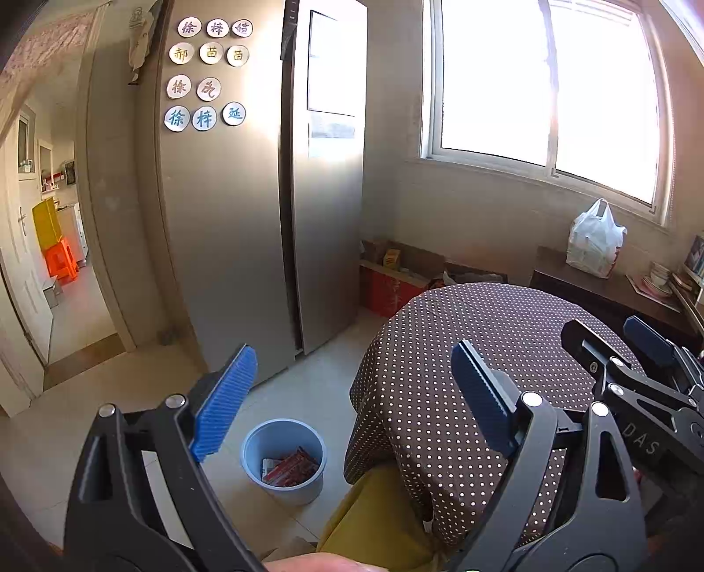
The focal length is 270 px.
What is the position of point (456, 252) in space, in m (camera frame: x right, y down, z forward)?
(0.589, -0.111, 1.492)

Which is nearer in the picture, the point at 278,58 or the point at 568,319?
the point at 568,319

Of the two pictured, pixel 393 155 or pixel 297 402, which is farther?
pixel 393 155

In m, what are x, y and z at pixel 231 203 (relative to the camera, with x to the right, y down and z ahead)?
(-0.390, -0.215, 0.782)

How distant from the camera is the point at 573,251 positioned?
888 mm

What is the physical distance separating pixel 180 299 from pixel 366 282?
1.10 meters

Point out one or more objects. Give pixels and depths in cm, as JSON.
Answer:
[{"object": "blue bin", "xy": [307, 488], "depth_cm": 55.7}]

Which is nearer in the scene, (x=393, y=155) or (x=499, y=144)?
(x=499, y=144)

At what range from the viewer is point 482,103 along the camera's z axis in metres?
1.20

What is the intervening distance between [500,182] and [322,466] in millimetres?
1420

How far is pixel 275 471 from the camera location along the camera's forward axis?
672 mm

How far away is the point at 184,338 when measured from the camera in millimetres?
1075

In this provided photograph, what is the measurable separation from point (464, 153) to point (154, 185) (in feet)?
4.97

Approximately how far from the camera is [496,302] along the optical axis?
0.54 metres

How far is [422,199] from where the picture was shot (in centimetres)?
151.7

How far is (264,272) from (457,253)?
3.497 ft

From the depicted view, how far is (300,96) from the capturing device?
2.708ft

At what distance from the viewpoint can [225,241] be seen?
810 mm
